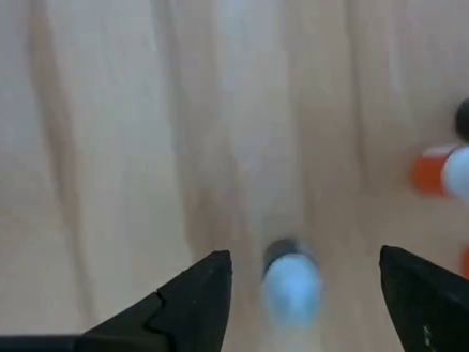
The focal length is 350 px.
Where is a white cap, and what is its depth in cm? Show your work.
Pixel: (291, 280)
Endpoints: (263, 289), (320, 289)
Size in pixels = 320 - 263 = 57 px
Physical size ≈ 1.7 cm
Distance from the camera = focal length · physical size / size in pixels = 350 · 1.7 / 57 = 10.4 cm
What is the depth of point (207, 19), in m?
0.124
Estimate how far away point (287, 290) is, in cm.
9.7
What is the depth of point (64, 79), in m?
0.126
